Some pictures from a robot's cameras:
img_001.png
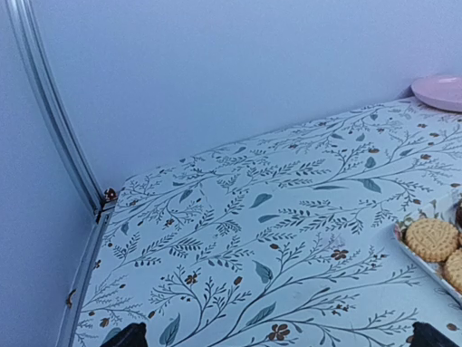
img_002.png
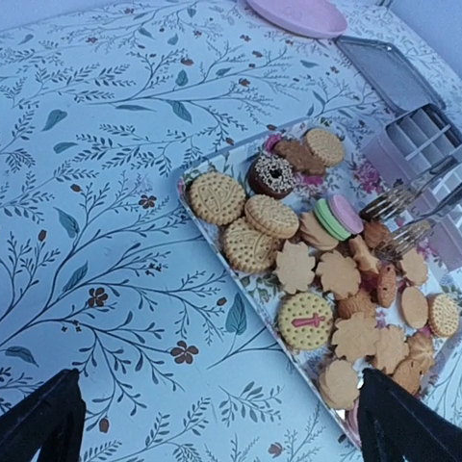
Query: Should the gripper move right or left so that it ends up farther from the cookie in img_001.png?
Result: left
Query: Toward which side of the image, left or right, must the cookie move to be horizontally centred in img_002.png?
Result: left
